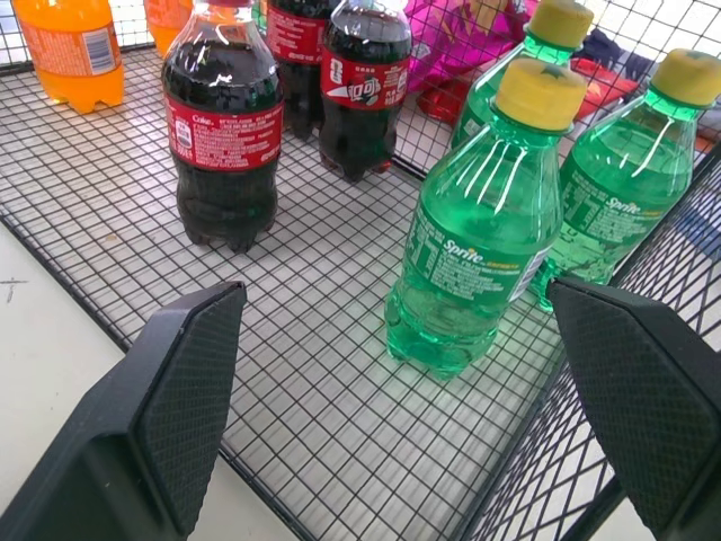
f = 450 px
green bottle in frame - Yes
